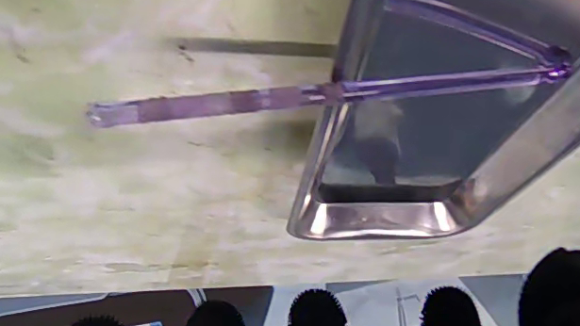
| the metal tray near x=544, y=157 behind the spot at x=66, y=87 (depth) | 0.03 metres |
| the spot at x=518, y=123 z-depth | 0.23 metres |
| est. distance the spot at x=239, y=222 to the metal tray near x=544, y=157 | 0.18 metres |
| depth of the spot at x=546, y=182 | 0.30 metres |
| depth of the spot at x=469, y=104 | 0.22 metres |
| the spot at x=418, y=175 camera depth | 0.28 metres |
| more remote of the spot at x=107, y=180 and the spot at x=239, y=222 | the spot at x=239, y=222 |
